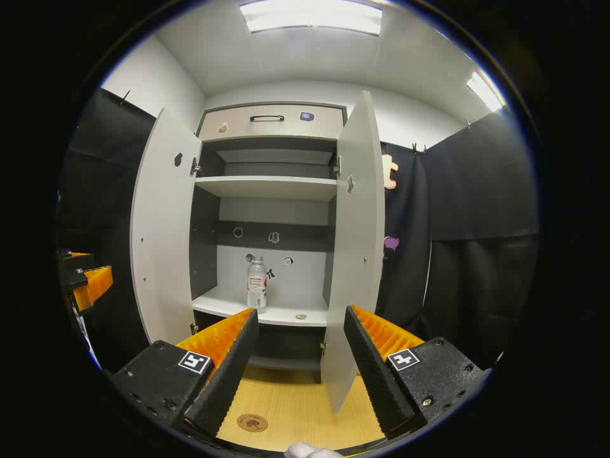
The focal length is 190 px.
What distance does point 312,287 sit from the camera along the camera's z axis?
71.3 cm

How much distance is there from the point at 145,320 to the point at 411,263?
128.5 cm

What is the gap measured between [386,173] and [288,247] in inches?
31.22

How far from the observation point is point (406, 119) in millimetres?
1097

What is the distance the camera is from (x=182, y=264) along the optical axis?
1.481ft

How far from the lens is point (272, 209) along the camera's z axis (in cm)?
71.4

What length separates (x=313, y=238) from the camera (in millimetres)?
718

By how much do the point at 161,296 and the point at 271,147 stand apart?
1.984ft

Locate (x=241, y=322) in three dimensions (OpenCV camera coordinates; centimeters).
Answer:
(-4.6, 7.5, 11.7)

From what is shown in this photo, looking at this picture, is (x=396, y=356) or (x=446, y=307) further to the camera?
(x=446, y=307)

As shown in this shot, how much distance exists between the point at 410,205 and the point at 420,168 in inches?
13.47

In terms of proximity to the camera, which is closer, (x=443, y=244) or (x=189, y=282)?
(x=189, y=282)

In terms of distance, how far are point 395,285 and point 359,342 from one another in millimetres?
1101

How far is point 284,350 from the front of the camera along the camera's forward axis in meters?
0.525

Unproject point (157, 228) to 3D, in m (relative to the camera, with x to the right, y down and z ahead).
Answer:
(-0.341, -0.010, 0.344)

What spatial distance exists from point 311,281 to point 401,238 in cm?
66.1

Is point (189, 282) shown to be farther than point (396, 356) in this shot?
Yes

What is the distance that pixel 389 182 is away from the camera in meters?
1.046

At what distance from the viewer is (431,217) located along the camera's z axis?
105.9 centimetres

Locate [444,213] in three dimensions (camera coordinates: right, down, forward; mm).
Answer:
(882, -135, 953)

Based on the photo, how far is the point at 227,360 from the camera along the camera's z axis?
2.73 inches

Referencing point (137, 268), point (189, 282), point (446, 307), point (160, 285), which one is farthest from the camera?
point (446, 307)

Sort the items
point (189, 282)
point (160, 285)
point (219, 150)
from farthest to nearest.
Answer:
1. point (219, 150)
2. point (189, 282)
3. point (160, 285)
